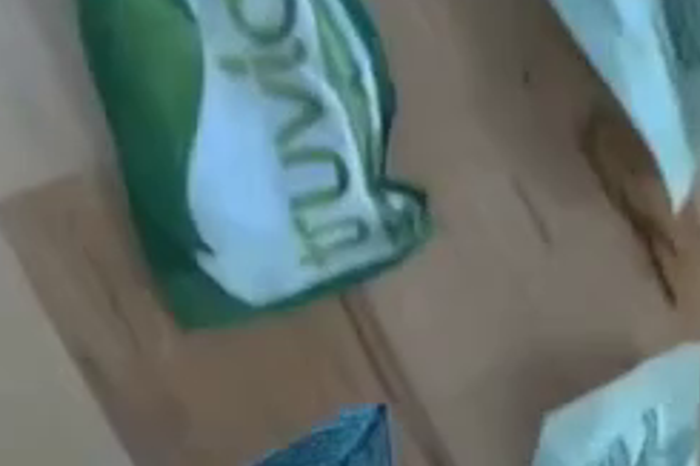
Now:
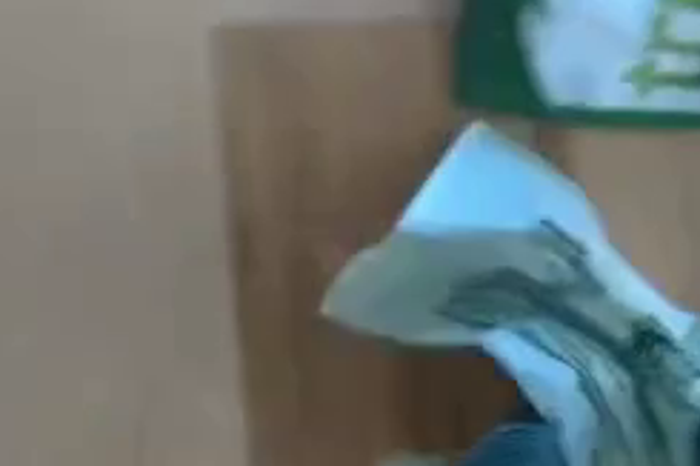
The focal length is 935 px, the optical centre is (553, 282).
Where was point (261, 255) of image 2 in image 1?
[110, 374]
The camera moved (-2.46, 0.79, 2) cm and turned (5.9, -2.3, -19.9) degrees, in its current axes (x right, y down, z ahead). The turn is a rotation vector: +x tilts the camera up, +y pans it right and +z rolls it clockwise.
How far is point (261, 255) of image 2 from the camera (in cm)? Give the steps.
Match in image 1: (110, 374)
Lens distortion: small
Corrected for the turn = (110, 374) rotated by (-5.9, 2.3, 19.9) degrees = (130, 319)
Shift in x = 130 - 261 = -131 px
Pixels from centre = 130 - 553 = -423 px
Depth = (focal length × move right - pixels from centre × move ahead) / shift = (935 × (-2.46) - (-423) × 2) / (-131) = (-2300.1 - (-846)) / (-131) = -1454.1 / (-131) = 11.1 cm
